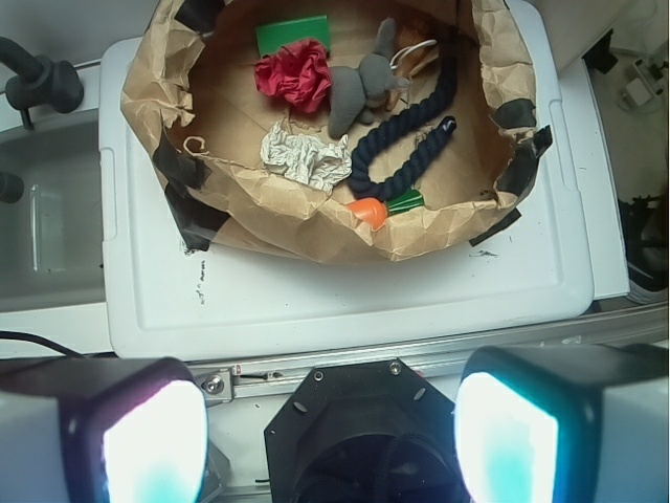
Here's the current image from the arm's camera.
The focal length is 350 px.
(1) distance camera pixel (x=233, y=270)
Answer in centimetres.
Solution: Its depth is about 32.0 centimetres.
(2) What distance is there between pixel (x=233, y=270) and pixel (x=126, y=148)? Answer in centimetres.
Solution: My estimate is 16.1 centimetres.
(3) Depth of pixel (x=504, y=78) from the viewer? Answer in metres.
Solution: Approximately 0.197 metres.
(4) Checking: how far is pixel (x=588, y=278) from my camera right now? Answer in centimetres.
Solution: It's about 31.0 centimetres away.
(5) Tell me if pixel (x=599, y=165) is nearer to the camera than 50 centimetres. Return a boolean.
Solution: true
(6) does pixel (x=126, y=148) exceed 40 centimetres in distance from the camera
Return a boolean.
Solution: false
